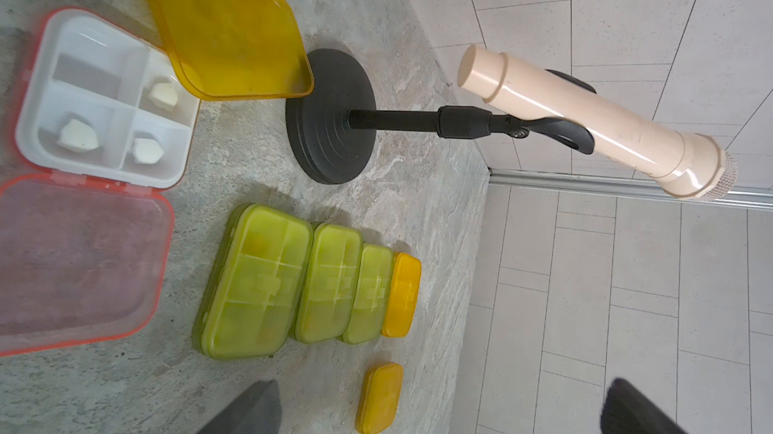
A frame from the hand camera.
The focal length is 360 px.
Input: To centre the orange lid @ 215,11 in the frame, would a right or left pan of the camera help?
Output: left
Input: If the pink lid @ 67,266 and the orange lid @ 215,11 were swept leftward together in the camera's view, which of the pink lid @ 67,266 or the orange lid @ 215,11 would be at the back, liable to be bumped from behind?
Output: the orange lid
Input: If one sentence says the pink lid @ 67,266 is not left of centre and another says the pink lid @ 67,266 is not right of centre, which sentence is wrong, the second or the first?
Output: the first
